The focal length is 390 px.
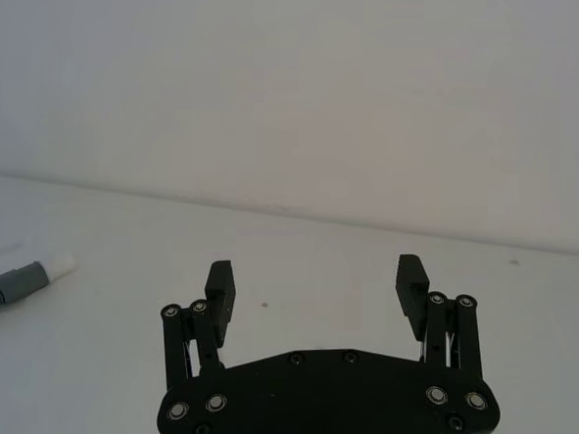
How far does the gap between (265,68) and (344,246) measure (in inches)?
8.06

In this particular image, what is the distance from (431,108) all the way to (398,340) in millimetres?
219

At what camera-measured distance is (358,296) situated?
0.35 metres

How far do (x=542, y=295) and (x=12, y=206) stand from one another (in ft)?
2.05

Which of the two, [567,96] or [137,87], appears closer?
[567,96]

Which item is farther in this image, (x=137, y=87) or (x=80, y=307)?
(x=137, y=87)

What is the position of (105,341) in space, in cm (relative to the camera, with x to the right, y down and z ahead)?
(-14.9, 10.1, 31.3)

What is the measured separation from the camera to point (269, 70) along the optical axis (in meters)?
0.40

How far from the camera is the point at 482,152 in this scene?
375mm

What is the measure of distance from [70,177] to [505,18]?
57.7 centimetres

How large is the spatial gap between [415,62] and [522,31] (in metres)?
0.09

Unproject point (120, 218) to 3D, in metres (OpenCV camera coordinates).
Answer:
(-0.208, 0.003, 0.481)

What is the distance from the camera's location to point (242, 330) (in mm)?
313

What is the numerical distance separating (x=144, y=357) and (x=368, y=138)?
29.2cm

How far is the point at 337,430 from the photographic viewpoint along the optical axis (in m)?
0.10

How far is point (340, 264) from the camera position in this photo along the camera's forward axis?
15.40 inches

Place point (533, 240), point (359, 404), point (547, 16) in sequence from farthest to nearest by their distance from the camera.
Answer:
1. point (533, 240)
2. point (547, 16)
3. point (359, 404)

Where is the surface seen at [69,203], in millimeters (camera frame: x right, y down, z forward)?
(-292, -18, 515)

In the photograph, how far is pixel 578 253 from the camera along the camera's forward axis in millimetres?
404

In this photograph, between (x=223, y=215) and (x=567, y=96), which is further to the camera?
(x=223, y=215)

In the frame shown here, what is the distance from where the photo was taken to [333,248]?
16.37 inches

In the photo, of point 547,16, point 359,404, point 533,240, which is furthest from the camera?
point 533,240

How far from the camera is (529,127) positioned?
350mm
